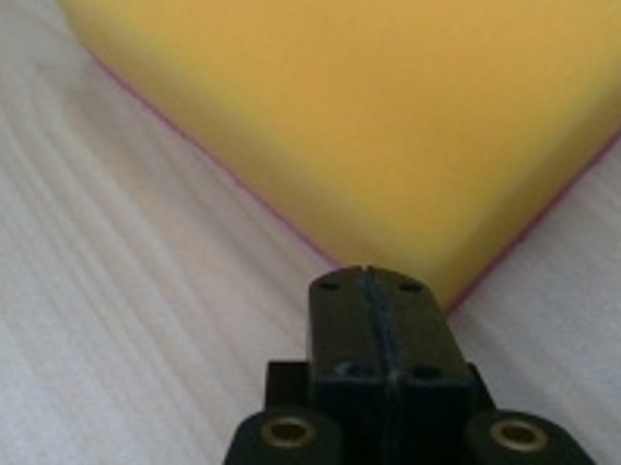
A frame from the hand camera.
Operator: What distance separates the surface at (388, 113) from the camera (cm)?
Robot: 11.6cm
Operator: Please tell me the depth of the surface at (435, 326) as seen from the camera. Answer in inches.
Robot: 3.2in
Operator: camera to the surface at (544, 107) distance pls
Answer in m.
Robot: 0.113m
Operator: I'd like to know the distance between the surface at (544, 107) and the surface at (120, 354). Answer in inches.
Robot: 3.6in
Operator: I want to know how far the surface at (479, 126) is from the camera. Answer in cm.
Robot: 11.2cm
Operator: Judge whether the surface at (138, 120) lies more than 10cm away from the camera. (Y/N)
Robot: Y
